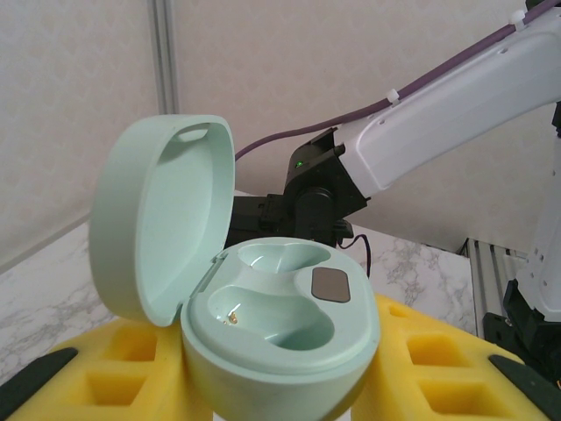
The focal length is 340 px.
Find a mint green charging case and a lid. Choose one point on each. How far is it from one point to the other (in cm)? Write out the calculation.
Mint green charging case: at (256, 294), depth ~ 7.3 cm
Lid: at (164, 197), depth ~ 7.4 cm
Offset in the image plane ~ 2.9 cm
Depth offset = 7.4 - 7.3 = 0.1 cm
Distance = sqrt(offset in the image plane**2 + depth offset**2) = sqrt(2.9**2 + 0.1**2) = 2.9 cm
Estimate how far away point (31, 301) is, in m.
0.490
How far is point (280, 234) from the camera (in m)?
0.333
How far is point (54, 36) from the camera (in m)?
0.536
